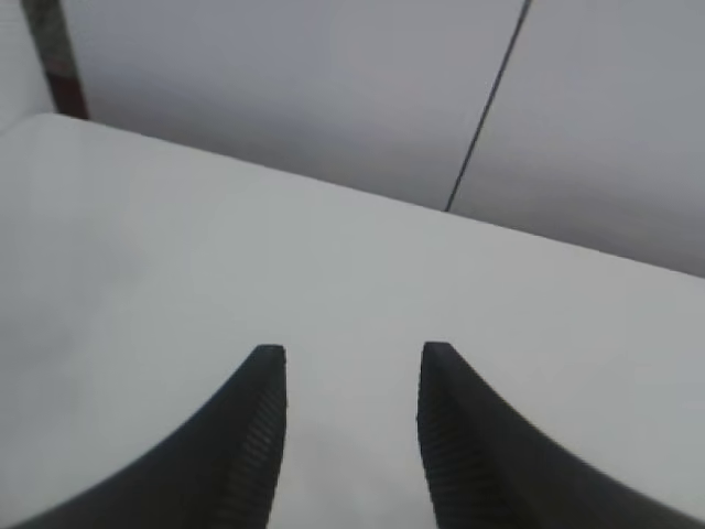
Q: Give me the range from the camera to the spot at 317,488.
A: 32.5 centimetres
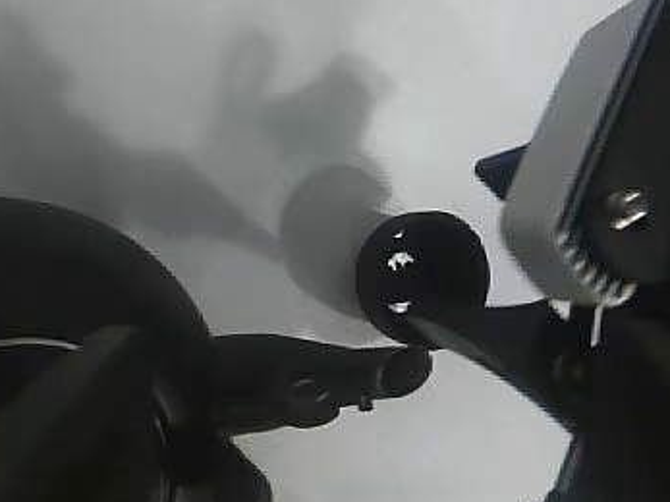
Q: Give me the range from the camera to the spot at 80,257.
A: 25.2 centimetres
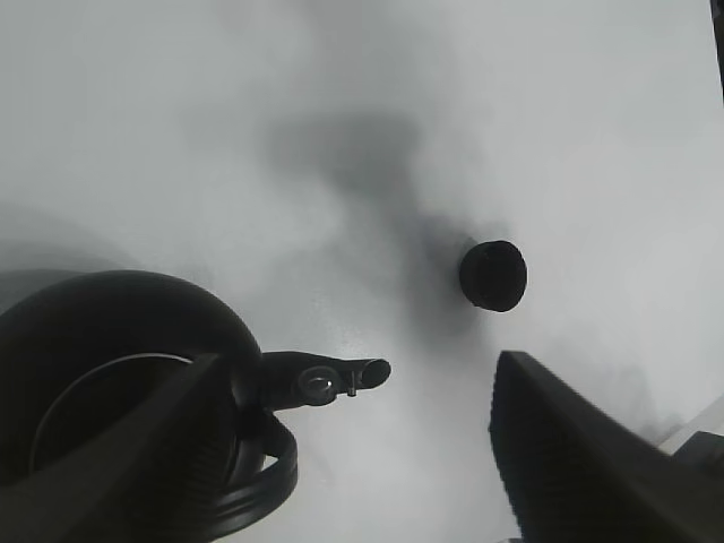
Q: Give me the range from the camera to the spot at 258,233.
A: 34.0 centimetres
